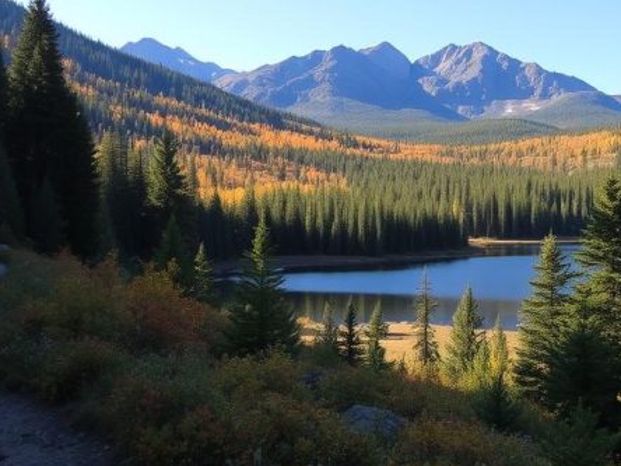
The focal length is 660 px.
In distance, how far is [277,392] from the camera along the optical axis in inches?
416

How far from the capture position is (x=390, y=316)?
78267 millimetres

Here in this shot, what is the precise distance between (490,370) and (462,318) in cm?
875

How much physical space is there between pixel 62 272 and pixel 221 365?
1473 centimetres

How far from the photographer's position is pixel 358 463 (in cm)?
750

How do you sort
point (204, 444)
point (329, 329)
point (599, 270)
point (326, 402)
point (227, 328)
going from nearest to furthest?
1. point (204, 444)
2. point (326, 402)
3. point (227, 328)
4. point (599, 270)
5. point (329, 329)

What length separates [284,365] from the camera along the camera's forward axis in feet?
39.5

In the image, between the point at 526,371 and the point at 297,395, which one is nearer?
the point at 297,395

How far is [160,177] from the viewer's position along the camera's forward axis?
179ft

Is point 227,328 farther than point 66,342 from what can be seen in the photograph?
Yes

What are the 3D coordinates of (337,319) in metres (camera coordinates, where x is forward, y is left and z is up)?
(75.09, -3.46, -9.64)

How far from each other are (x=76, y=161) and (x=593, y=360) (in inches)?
1495

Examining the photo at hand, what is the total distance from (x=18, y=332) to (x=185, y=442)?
7.05 m

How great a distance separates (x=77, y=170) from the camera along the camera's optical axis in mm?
47169

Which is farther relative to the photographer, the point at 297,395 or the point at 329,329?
the point at 329,329

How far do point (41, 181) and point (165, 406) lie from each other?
42384 mm

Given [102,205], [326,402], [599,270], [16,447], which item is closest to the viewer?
[16,447]

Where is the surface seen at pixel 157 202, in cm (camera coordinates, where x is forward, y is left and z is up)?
(5577, 1195, 258)

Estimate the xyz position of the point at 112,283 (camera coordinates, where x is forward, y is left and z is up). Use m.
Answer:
(20.88, 5.72, -1.46)

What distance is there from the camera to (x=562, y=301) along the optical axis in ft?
90.0

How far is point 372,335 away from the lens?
3745 cm

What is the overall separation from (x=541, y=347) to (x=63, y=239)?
31.8 meters

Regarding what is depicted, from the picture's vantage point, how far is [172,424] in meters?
8.37
